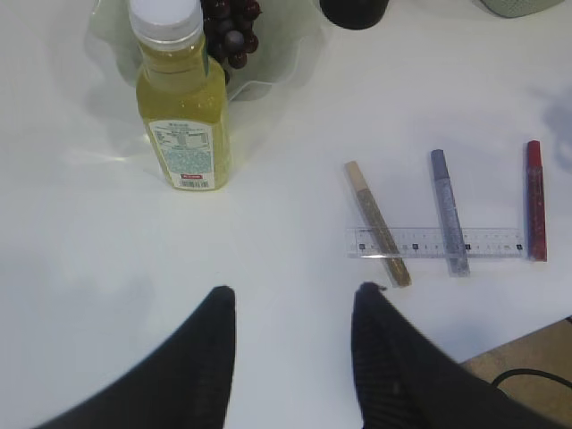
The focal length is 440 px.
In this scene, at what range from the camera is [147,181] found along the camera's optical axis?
0.42 m

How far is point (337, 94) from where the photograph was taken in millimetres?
477

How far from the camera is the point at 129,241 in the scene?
0.40 m

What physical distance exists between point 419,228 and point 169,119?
0.841 ft

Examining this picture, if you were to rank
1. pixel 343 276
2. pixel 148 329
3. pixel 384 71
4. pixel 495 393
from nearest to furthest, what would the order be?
1. pixel 495 393
2. pixel 148 329
3. pixel 343 276
4. pixel 384 71

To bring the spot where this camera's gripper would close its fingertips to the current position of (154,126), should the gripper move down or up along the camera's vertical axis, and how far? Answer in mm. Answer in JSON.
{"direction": "up", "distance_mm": 84}

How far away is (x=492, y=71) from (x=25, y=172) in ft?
1.65

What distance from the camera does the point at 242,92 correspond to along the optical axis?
464 mm

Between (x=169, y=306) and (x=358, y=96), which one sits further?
(x=358, y=96)

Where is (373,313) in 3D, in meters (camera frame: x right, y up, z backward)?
(0.020, -0.026, -0.100)

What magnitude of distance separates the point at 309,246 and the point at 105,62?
0.29 metres

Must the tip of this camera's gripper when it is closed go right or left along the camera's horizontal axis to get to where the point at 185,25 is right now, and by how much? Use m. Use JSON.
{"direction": "left", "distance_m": 0.058}

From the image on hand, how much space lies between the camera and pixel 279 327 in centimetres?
37.9

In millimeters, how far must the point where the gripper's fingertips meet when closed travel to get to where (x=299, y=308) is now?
274

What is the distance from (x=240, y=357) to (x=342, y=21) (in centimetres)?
38.0

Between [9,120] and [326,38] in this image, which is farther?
[326,38]

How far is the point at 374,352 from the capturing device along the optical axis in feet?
0.32

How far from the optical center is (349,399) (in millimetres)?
363

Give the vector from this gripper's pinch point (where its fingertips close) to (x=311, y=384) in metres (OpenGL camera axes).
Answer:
(0.018, -0.121, -0.244)

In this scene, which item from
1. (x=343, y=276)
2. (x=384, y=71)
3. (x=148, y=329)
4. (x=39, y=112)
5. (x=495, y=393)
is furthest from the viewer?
(x=384, y=71)

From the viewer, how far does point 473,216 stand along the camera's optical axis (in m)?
0.44

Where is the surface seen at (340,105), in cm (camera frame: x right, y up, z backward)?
(5.8, 10.1, -47.2)

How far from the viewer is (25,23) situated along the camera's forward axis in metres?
0.47

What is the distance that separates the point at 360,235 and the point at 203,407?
13.52 inches

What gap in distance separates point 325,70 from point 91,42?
0.25 meters

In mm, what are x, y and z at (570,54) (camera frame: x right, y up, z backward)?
(340, 175, -530)

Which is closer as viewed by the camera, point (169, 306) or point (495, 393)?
point (495, 393)
